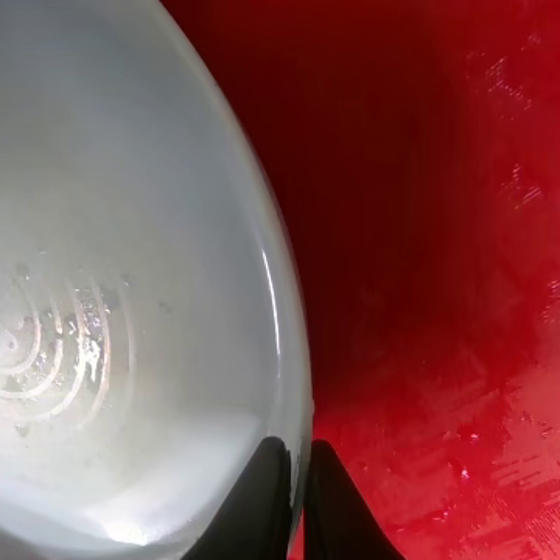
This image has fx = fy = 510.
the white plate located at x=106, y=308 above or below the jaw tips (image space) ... above
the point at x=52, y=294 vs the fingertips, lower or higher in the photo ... higher
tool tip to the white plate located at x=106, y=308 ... 5.4 cm
